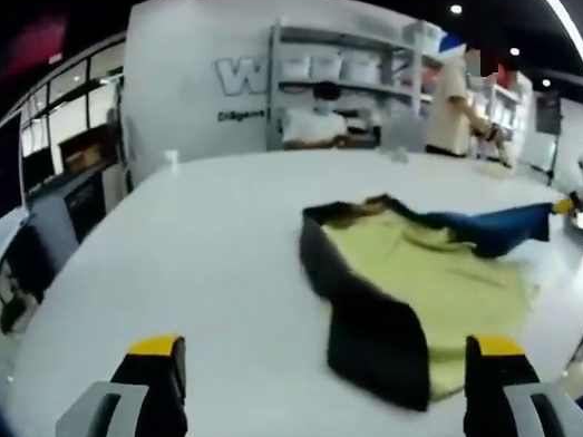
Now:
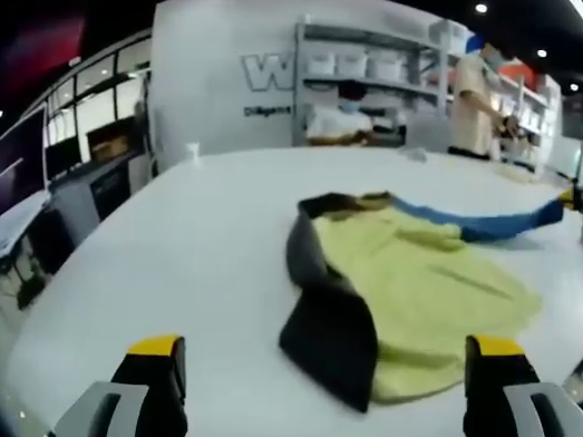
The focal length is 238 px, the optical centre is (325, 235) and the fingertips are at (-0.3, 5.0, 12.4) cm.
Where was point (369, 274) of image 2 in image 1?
[390, 278]
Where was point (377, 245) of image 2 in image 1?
[388, 249]
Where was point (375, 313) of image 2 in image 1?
[420, 318]
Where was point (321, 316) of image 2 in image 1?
[361, 326]
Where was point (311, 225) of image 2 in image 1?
[324, 233]
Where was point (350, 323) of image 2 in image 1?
[395, 329]
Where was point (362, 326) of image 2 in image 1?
[410, 331]
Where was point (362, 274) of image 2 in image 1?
[384, 279]
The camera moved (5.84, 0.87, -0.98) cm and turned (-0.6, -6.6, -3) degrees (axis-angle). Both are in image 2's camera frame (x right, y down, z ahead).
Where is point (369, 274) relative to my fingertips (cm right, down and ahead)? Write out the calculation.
In image 1: (390, 278)
Lens distortion: small
Without the rotation = (390, 278) rotated by (0.6, 6.6, 3) degrees = (418, 281)
Disparity in x = 418 - 369 = 49 px
Pixels from centre = 418 - 325 = 93 px
Depth = (focal length * move right - pixels from centre * move ahead) / disparity = (238 * 5.84 - 93 * (-0.98)) / 49 = (1389.92 - (-91.14)) / 49 = 1481.06 / 49 = 30.2 cm
Right of the camera ~ 5.7 cm
Down from the camera ~ 5.1 cm
From the fingertips = (right, down, depth) - fingertips = (5.7, 5.1, 30.2) - (-0.3, 5.0, 12.4) = (6.0, 0.1, 17.8) cm
Between the fingers? no
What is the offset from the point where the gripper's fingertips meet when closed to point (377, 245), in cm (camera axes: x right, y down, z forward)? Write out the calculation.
In image 1: (388, 249)
Lens distortion: small
Without the rotation = (388, 249) rotated by (0.6, 6.6, 3) degrees = (418, 251)
Disparity in x = 418 - 377 = 41 px
Pixels from centre = 418 - 325 = 93 px
Depth = (focal length * move right - pixels from centre * move ahead) / disparity = (238 * 5.84 - 93 * (-0.98)) / 41 = (1389.92 - (-91.14)) / 41 = 1481.06 / 41 = 36.1 cm
Right of the camera = (x - centre x) * depth / focal length = (377 - 325) * 36.1 / 238 = 7.9 cm
Down from the camera = (y - centre y) * depth / focal length = (245 - 235) * 36.1 / 238 = 1.5 cm
From the fingertips = (right, down, depth) - fingertips = (7.9, 1.5, 36.1) - (-0.3, 5.0, 12.4) = (8.2, -3.5, 23.7) cm
Between the fingers? no
